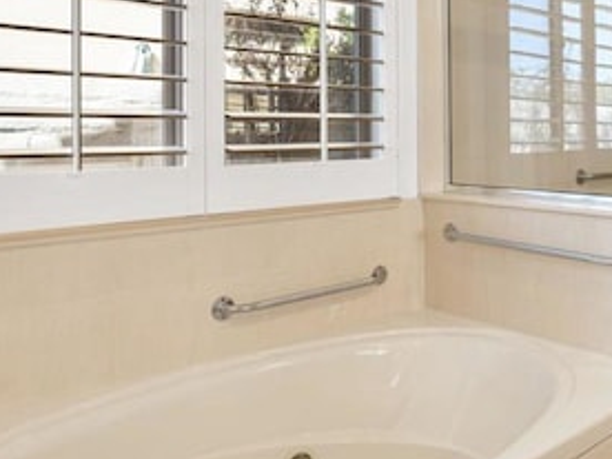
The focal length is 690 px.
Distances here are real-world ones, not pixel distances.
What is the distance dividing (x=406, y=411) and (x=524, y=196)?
2.45 feet

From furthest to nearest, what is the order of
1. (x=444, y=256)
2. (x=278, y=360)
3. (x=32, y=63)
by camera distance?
(x=444, y=256) > (x=278, y=360) > (x=32, y=63)

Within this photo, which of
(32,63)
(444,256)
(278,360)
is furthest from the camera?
(444,256)

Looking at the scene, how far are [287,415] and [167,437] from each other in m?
0.31

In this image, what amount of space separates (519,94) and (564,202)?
1.52 ft

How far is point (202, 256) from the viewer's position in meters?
1.97

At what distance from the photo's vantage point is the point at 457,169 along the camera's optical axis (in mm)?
2384

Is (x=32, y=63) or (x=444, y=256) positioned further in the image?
(x=444, y=256)

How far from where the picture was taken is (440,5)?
91.7 inches

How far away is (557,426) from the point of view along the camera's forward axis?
1.46 m

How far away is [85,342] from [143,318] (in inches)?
5.4

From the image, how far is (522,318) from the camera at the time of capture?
2119mm

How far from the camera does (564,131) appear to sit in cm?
215

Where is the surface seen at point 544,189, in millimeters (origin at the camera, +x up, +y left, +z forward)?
(122, -763, 2123)

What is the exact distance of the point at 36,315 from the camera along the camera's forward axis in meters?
1.76

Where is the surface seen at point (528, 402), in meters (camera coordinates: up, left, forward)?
(-0.46, -0.59, 1.82)

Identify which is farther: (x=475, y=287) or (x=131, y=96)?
(x=475, y=287)

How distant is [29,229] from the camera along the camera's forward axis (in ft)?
5.63

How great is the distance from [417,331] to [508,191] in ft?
1.80

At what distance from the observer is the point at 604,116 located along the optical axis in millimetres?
2031

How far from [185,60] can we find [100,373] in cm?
79

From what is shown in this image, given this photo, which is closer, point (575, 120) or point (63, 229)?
point (63, 229)

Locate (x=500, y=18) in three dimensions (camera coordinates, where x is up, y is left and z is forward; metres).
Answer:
(0.73, -0.67, 2.27)
